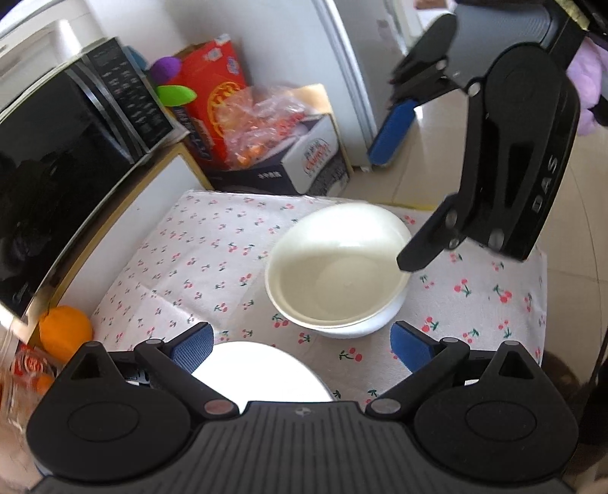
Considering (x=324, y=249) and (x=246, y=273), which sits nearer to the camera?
(x=324, y=249)

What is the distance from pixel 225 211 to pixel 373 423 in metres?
0.40

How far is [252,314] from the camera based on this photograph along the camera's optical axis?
27.9 centimetres

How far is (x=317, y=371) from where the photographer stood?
0.709 feet

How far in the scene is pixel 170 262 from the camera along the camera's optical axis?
39.7 cm

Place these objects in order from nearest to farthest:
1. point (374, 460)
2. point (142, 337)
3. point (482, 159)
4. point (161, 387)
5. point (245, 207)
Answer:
1. point (374, 460)
2. point (161, 387)
3. point (482, 159)
4. point (142, 337)
5. point (245, 207)

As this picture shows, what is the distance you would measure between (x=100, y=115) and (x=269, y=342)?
451mm

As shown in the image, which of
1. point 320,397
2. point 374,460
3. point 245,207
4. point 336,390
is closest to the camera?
point 374,460

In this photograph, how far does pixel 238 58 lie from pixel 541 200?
892mm

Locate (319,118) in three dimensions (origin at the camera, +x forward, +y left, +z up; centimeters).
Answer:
(72.0, -4.9, 38.8)

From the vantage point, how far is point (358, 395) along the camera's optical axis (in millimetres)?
191

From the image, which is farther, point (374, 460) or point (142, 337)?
point (142, 337)

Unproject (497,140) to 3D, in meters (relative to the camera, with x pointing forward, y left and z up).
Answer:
(0.093, -0.085, 0.051)

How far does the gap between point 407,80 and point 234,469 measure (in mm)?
214

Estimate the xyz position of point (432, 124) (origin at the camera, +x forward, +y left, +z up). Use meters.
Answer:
(0.950, -0.521, 0.532)

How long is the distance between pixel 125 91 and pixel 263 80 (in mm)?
490

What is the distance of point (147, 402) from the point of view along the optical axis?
54mm

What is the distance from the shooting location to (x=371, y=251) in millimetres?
243

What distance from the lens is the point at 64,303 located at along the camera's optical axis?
363 mm

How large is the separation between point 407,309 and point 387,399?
17.2 centimetres

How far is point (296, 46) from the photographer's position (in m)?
0.60

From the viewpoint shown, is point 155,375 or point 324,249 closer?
point 155,375

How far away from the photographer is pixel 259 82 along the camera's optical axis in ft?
2.43
